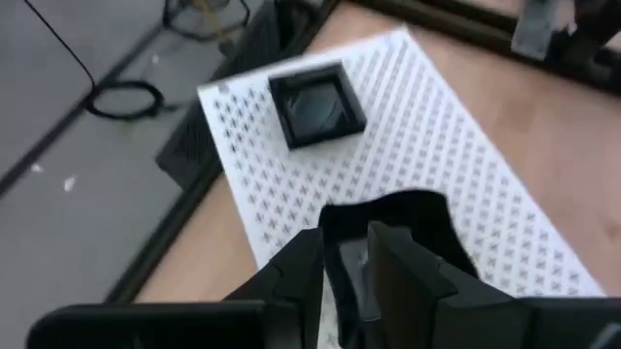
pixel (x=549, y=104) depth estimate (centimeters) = 46
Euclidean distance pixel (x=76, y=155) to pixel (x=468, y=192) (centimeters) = 161
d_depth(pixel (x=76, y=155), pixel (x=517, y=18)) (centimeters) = 86
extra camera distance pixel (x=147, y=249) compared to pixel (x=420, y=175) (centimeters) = 10
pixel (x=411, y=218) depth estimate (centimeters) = 21
